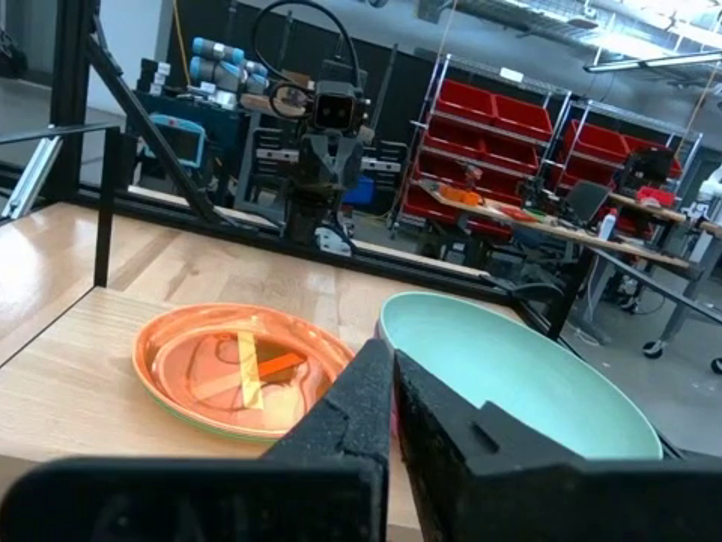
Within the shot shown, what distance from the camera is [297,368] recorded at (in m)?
0.354

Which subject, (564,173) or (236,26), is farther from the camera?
(564,173)

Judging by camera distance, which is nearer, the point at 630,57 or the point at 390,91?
the point at 390,91

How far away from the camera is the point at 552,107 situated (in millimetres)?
4058

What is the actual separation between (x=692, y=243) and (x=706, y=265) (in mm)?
331

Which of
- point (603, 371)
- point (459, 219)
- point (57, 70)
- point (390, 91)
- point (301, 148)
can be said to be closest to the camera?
point (301, 148)

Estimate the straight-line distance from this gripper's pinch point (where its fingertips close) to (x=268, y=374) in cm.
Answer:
24.4

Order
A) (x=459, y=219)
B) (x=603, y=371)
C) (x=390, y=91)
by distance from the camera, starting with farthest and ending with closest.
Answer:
(x=390, y=91), (x=459, y=219), (x=603, y=371)

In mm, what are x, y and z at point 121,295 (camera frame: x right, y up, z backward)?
(-196, -20, -390)

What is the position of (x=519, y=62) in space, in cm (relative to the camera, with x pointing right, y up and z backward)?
(132.8, 175.2, -417.9)

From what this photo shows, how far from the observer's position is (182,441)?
25.8cm

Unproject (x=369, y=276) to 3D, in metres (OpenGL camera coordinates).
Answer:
(0.011, -0.008, -0.748)

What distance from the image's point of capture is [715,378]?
3.247 m

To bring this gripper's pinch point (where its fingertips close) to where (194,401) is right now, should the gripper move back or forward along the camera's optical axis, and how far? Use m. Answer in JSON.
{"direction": "forward", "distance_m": 0.176}

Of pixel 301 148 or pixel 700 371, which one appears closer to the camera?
pixel 301 148

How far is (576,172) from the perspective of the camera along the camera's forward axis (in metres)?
3.890

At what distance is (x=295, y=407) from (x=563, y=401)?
0.677 ft

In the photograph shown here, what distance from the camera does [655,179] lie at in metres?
3.762

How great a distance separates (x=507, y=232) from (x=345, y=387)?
11.212 ft

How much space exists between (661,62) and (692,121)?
591mm

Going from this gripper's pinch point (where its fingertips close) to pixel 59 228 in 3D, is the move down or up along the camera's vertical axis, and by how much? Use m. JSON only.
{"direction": "up", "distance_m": 0.073}

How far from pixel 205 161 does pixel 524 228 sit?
1.881 metres

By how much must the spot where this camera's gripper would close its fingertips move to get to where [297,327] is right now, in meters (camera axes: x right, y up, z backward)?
(-0.056, -0.026, -0.277)

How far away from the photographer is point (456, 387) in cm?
39.2

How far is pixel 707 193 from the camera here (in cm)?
299.4

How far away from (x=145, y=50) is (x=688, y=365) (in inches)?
174.24

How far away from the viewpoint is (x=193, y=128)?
230.6 cm
